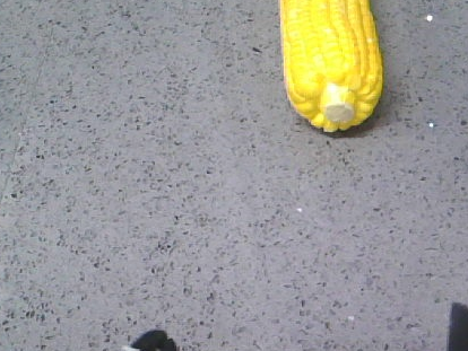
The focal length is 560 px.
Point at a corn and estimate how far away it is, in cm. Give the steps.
Location: (332, 55)
Opposite edges: (283, 45), (377, 40)
Apparent size = √((377 − 283)² + (45 − 40)²) = 94 px
Actual size ≈ 4.7 cm
Depth = focal length × actual size / apparent size = 560 × 4.7 / 94 = 28.0 cm
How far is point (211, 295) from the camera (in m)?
0.253
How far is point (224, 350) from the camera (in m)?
0.241
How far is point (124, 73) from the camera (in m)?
0.320
